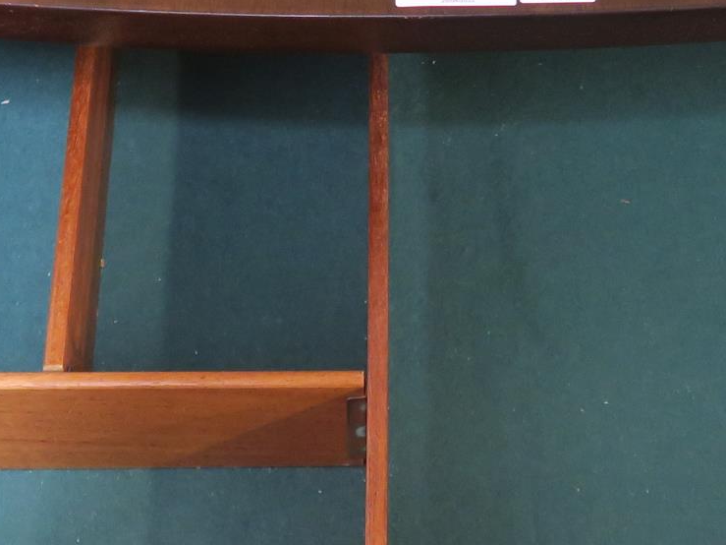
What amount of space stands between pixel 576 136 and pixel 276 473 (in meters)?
0.35

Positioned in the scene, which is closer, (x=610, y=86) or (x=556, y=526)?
(x=556, y=526)

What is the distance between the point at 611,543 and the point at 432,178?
0.31 meters

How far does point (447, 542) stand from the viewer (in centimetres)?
108

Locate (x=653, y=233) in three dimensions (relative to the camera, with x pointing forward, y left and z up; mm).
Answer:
(1204, -209, 27)

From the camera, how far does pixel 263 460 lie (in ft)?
3.64

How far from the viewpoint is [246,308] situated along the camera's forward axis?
3.85 feet

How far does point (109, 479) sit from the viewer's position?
44.0 inches

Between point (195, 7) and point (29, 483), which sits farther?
point (29, 483)

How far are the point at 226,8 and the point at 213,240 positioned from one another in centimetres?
30

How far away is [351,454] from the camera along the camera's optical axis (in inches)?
43.3

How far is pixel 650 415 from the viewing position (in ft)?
3.70

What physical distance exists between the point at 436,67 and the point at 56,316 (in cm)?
39

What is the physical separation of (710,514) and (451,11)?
0.38 m

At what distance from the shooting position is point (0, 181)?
4.03ft

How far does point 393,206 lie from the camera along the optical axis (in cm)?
122

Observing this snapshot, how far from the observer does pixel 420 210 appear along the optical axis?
4.01 feet

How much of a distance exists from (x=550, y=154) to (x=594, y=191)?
0.04 metres

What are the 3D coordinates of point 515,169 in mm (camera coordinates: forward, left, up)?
(1236, -112, 75)

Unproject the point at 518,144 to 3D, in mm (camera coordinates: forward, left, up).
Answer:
(1249, -115, 95)
